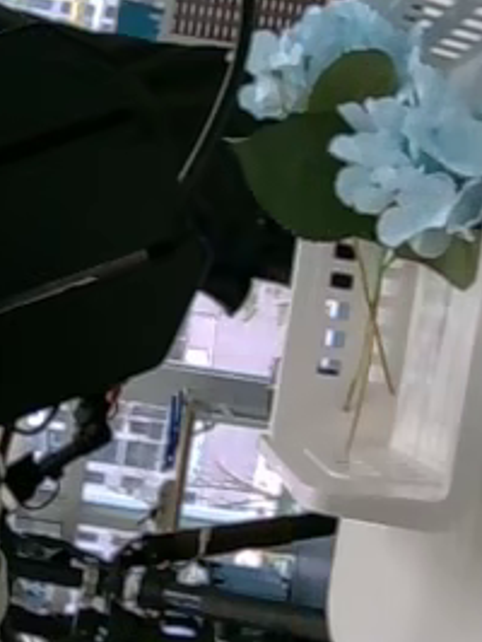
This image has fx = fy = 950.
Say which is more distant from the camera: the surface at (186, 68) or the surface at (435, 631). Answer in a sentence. Seen from the camera, of the surface at (186, 68) and the surface at (435, 631) the further one is the surface at (186, 68).
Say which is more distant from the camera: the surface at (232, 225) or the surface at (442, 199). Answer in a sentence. Seen from the camera, of the surface at (232, 225) and the surface at (442, 199) the further one is the surface at (232, 225).
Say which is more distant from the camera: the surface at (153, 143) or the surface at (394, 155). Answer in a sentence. Seen from the camera, of the surface at (153, 143) and the surface at (394, 155) the further one is the surface at (394, 155).
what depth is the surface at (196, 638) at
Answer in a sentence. The surface at (196, 638) is at a depth of 1218 millimeters.
